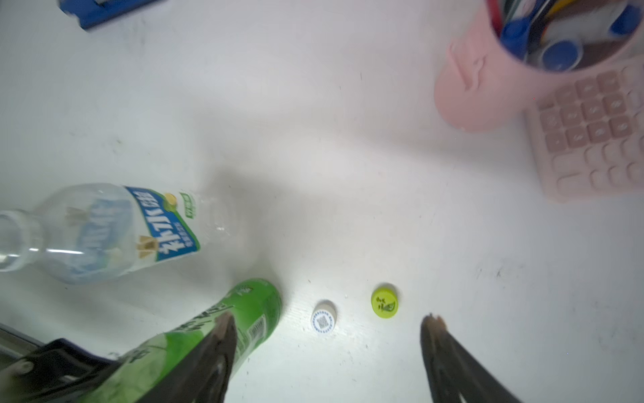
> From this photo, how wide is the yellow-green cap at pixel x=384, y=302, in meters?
0.030 m.
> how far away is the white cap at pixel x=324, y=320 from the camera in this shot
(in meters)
0.269 m.
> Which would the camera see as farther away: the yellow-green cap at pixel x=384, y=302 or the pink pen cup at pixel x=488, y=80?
The yellow-green cap.
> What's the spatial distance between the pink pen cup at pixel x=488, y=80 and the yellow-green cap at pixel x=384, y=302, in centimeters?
22.3 cm.
